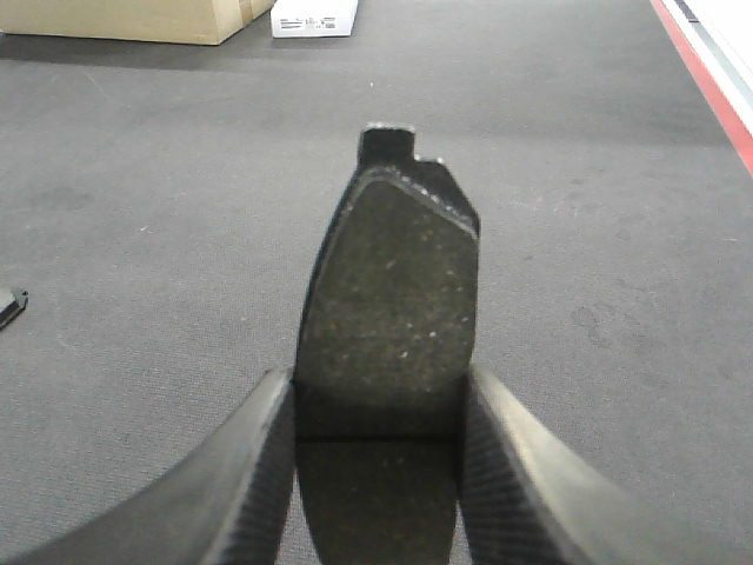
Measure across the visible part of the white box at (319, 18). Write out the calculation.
Actual span ~ 14.3 cm
Edge pixels: (271, 18), (353, 18)
Span in pixels = 353 - 271 = 82 px
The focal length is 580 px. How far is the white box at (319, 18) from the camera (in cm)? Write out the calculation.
Distance = focal length * actual span / span in pixels = 580 * 14.3 / 82 = 101.1 cm
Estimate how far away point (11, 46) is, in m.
1.057
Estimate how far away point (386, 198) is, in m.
0.114
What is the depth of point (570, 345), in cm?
43.9
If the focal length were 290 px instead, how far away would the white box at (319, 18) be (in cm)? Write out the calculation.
Distance = focal length * actual span / span in pixels = 290 * 14.3 / 82 = 50.6 cm
